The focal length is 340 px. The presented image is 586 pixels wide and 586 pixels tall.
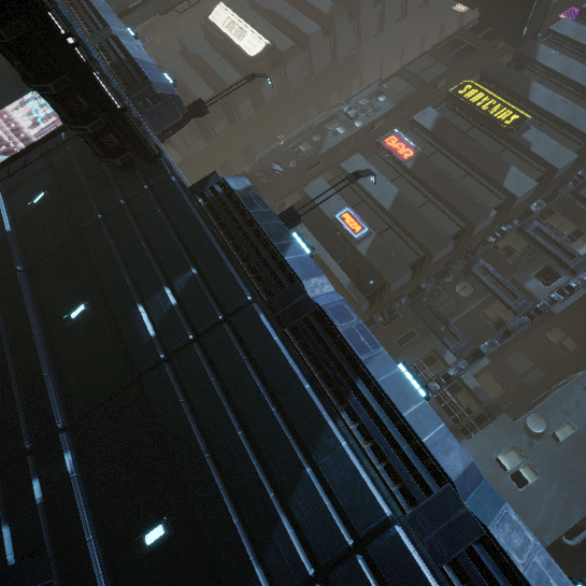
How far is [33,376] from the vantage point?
9.85 meters

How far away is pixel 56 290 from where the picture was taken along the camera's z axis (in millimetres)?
11252

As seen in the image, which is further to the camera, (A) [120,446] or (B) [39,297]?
(B) [39,297]

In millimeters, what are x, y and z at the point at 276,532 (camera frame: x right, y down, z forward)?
(-325, 4972, 7093)

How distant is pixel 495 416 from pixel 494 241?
9.68 meters

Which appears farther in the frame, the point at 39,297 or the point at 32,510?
the point at 39,297

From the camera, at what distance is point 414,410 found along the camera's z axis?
26.8ft

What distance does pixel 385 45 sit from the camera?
38.1 metres

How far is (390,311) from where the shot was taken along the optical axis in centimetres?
2012

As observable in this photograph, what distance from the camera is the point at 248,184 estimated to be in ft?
40.8

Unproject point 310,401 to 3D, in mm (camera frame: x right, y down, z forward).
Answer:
(412, 2539, 8005)

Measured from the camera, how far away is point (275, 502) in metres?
7.35

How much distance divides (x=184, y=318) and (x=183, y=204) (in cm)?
400

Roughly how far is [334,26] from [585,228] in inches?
1130

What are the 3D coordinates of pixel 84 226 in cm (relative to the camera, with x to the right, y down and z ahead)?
(-715, -228, 1196)

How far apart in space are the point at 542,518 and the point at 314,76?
40130mm

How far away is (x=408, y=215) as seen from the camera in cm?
2045

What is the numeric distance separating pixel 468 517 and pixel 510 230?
58.5 feet

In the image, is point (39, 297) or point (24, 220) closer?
point (39, 297)

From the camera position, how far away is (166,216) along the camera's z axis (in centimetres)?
1156

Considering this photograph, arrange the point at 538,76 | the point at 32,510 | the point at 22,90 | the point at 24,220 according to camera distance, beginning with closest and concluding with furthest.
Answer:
the point at 32,510 → the point at 24,220 → the point at 22,90 → the point at 538,76

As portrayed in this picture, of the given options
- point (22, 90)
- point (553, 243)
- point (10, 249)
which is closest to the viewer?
point (10, 249)

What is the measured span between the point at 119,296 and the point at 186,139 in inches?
1122
